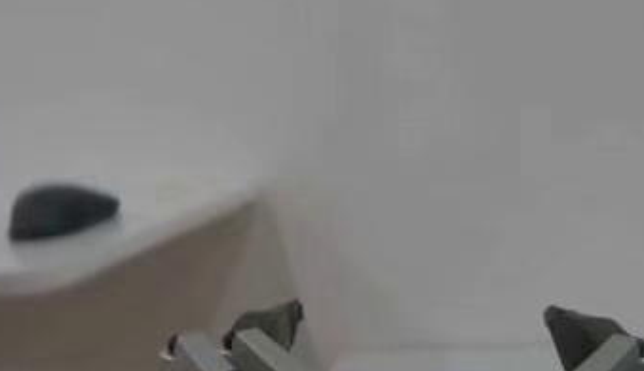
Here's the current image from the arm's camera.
### From where the camera sits, does pixel (2, 240) lie nearer than pixel (382, 195)?
yes

### How far do you reckon pixel (382, 195) is from pixel (173, 134)? Report lengths in inches.
10.0

### What's the depth to pixel (133, 198)? Report lengths in inches.
27.0

### If I'm looking through this camera, how far away is pixel (363, 46)? Report lengths in inches.
26.3

### I want to know how far pixel (325, 255) is from pixel (363, 46). Report lengths in inches.
9.5

### Need depth of pixel (154, 73) from the camera. Report lengths in inches.
29.2

